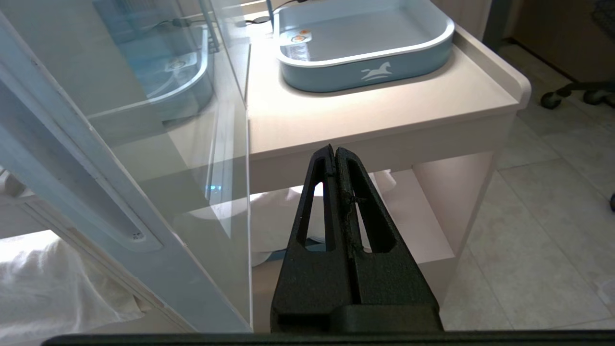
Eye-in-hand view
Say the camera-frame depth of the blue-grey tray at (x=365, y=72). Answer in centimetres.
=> 55.4 centimetres
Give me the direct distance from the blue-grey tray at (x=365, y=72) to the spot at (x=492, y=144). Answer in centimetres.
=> 25.7 centimetres
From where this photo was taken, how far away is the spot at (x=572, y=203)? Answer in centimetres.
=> 131.8 centimetres
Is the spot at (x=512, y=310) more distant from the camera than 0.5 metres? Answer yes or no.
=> yes
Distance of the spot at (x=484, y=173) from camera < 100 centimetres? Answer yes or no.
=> yes
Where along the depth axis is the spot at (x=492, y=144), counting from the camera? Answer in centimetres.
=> 54.2 centimetres
